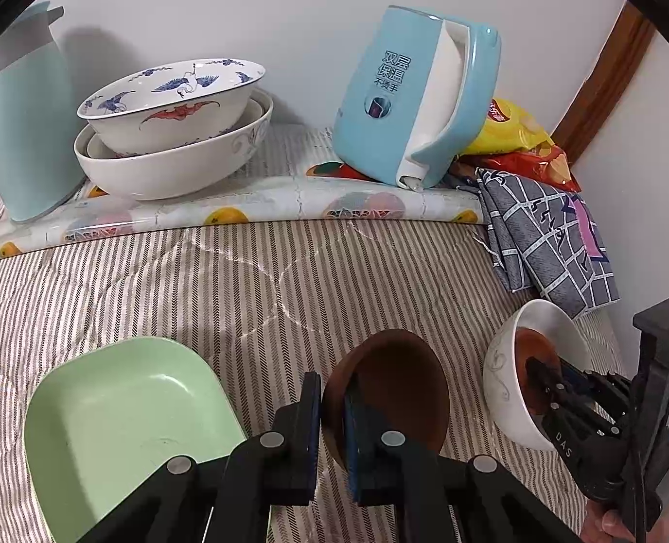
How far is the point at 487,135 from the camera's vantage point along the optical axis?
0.336 m

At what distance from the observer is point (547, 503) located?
0.155 meters

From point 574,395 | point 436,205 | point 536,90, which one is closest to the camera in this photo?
point 574,395

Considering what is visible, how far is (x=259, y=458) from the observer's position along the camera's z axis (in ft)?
0.209

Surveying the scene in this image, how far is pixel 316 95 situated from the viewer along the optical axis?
0.354 metres

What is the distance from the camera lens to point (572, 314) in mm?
226

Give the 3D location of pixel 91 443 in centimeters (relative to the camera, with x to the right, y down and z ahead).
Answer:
(-15.1, 10.0, 11.5)

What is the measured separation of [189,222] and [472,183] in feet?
1.018

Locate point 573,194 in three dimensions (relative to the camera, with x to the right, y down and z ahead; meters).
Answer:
(0.388, -0.141, 0.362)

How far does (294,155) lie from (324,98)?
11.2 cm

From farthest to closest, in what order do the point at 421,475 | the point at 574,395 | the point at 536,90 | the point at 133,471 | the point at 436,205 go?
the point at 536,90
the point at 436,205
the point at 574,395
the point at 133,471
the point at 421,475

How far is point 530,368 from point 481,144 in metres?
0.291

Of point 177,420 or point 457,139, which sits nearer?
point 177,420

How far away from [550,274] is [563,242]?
0.371 feet

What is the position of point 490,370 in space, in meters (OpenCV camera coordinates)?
(0.113, 0.068, 0.185)

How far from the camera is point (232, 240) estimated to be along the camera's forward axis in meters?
0.239

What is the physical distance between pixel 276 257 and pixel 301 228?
0.131ft

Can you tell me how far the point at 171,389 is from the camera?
147 millimetres

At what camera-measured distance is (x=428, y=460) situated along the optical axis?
6.3 cm

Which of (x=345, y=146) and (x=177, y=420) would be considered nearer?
(x=177, y=420)

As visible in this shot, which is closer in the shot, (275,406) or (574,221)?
(275,406)

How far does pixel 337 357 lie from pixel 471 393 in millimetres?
114

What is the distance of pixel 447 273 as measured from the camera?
10.81 inches
